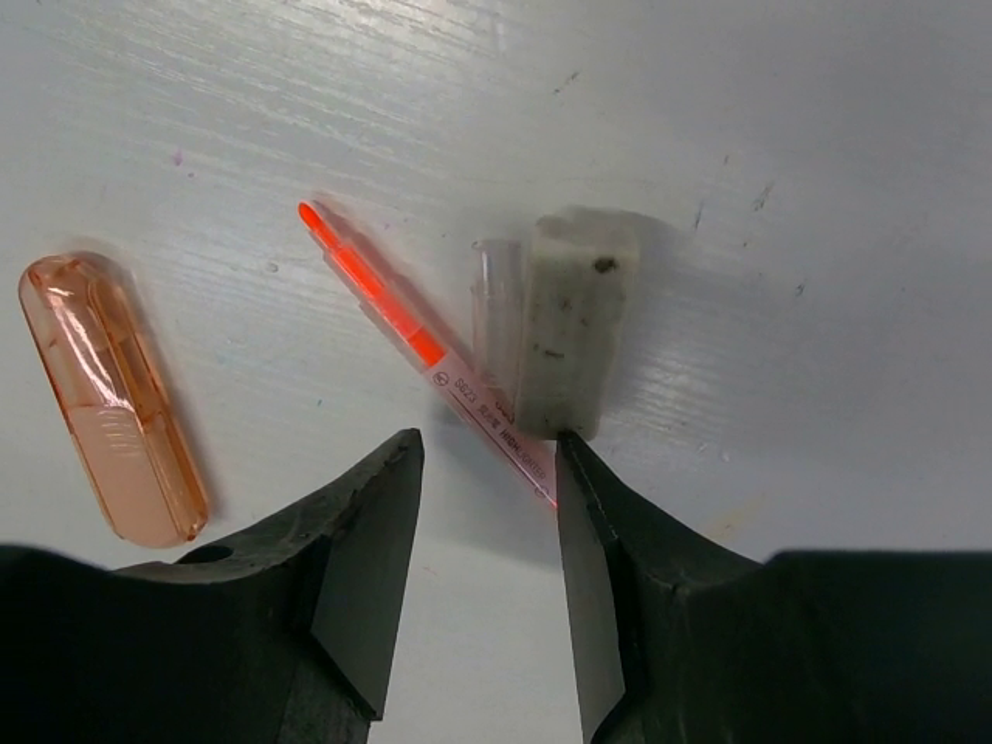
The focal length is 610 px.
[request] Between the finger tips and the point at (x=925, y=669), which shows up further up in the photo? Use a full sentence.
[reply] The finger tips are further up in the photo.
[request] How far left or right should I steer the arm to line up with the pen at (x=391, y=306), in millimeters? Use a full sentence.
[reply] The horizontal offset in the image from the tool tip to the pen at (x=391, y=306) is 22mm to the left.
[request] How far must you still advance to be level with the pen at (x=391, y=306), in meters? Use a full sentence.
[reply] The forward offset of the pen at (x=391, y=306) from the gripper's fingertips along the gripper's axis is 0.020m.
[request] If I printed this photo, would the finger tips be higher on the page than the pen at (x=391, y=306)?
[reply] No.
